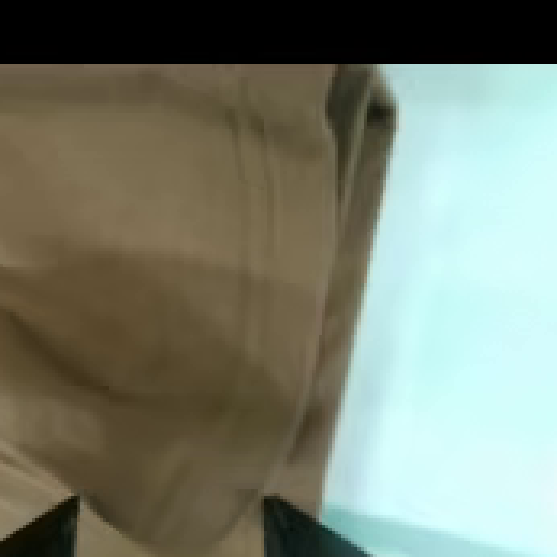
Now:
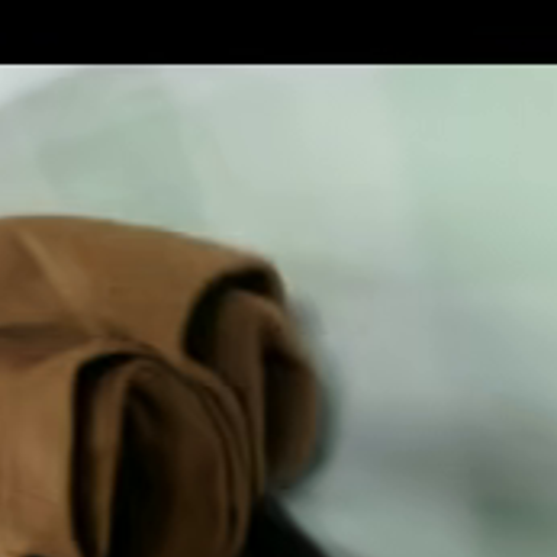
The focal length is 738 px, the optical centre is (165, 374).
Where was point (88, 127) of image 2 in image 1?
out of view
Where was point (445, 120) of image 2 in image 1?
out of view
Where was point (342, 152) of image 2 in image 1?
out of view
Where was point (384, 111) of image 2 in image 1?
out of view
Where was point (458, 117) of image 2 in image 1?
out of view
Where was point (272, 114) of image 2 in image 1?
out of view
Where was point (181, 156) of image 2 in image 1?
out of view
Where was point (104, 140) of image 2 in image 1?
out of view
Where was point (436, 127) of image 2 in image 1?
out of view
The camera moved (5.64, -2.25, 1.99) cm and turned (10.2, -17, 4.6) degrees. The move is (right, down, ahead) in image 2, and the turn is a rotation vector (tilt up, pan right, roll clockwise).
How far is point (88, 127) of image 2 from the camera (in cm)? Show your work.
Same point in image 1: out of view, so can't triangulate
Depth by eye: about 16.2 cm
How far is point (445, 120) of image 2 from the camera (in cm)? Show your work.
Same point in image 1: out of view, so can't triangulate
Depth by eye: about 12.0 cm
